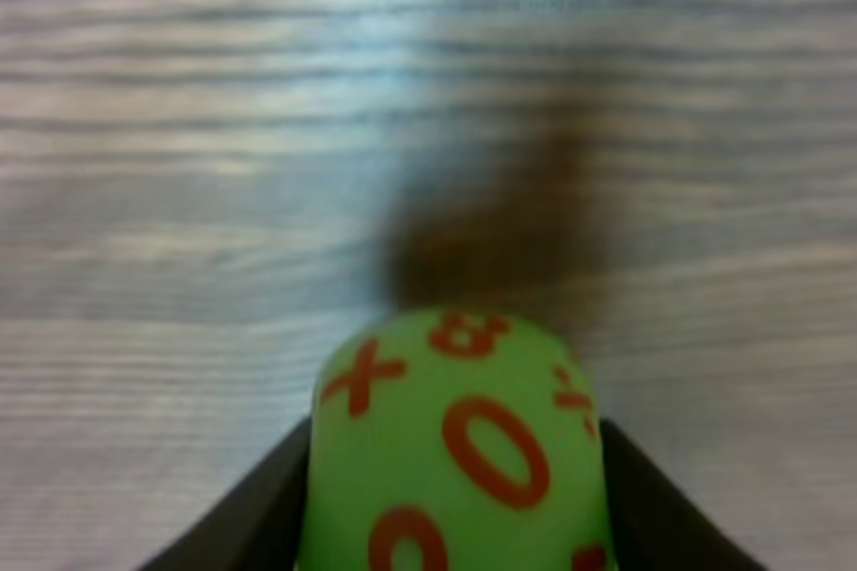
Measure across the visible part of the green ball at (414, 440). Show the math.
True size ≈ 3.5 cm
Edge pixels: (312, 440), (598, 440)
Apparent size = 598 − 312 = 286 px
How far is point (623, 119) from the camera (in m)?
0.125
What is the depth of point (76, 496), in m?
0.164
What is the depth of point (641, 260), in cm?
13.4
